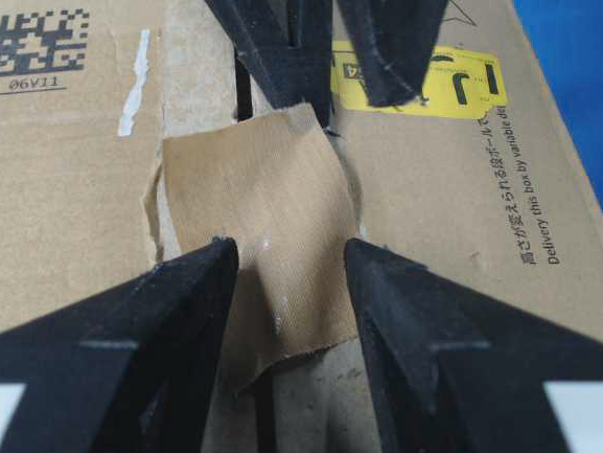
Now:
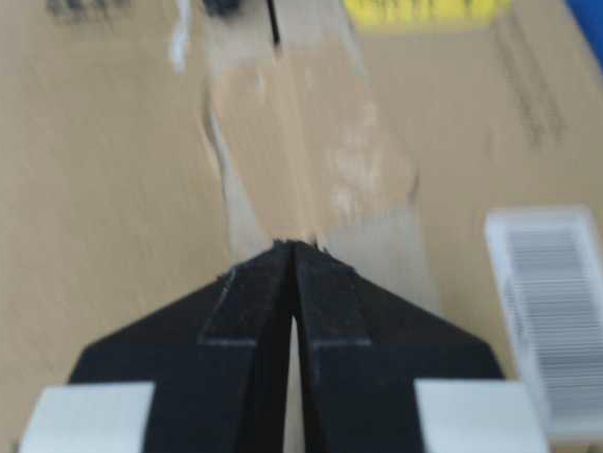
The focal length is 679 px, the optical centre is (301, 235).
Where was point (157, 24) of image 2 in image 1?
[109, 92]
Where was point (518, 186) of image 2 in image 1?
hidden
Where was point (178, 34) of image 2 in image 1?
[131, 106]
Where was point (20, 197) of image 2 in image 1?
out of view
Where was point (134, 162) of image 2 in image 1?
[66, 261]
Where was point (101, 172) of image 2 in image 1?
[28, 270]
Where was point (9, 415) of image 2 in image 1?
out of view
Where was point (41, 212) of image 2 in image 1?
out of view
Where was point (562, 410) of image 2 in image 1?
out of view
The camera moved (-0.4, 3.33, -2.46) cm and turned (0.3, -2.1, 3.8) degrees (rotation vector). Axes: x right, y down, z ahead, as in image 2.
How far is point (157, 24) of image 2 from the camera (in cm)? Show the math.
Same point in image 1: (109, 92)
Lens distortion: small
Corrected for the turn = (109, 92) rotated by (-0.3, 2.1, -3.8) degrees = (127, 109)
Parallax in y = 109 - 24 = 85 px
Pixels from centre = 109 - 235 = -126 px
Depth = (focal length * move down - pixels from centre * move ahead) / parallax = (679 * 3.33 - (-126) * (-2.46)) / 85 = (2261.07 - 309.96) / 85 = 1951.11 / 85 = 23.0 cm
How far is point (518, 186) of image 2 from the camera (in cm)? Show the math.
Same point in image 1: hidden, so can't triangulate
Estimated depth: about 19.6 cm
